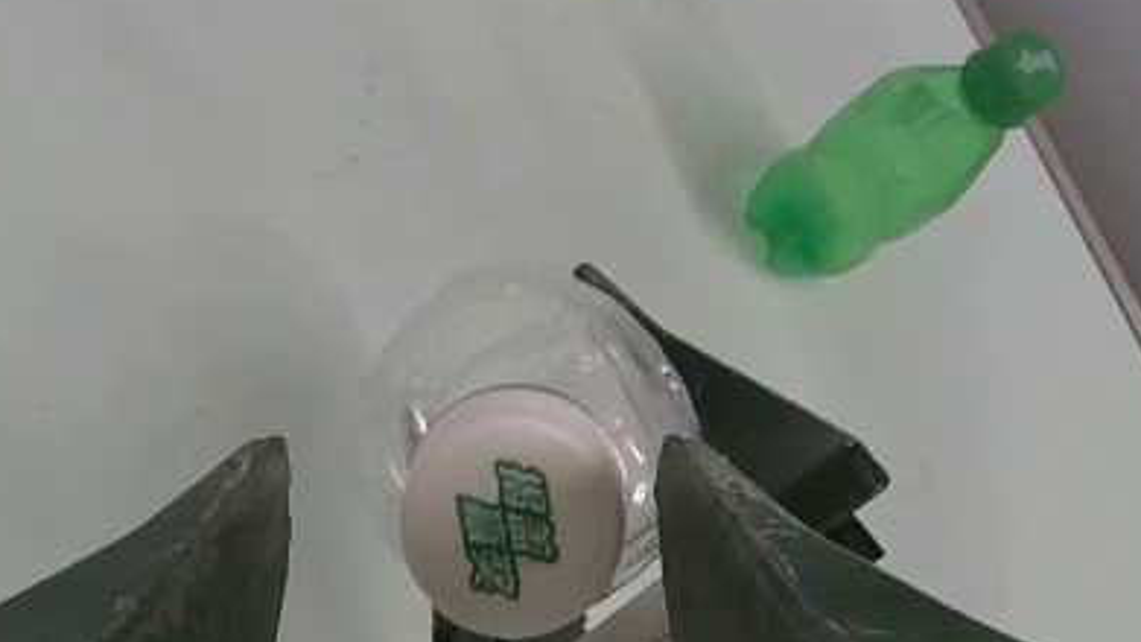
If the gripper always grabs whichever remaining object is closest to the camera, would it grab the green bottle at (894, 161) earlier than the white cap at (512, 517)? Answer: no
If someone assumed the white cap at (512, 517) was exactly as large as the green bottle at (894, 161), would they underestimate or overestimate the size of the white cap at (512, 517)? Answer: overestimate
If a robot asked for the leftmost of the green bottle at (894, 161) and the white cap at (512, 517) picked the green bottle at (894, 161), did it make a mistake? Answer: yes
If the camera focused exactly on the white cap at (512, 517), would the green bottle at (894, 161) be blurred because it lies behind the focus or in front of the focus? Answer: behind the focus
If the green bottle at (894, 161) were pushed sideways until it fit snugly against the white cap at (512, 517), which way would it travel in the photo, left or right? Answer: left
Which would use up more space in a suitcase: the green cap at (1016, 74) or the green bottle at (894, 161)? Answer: the green bottle
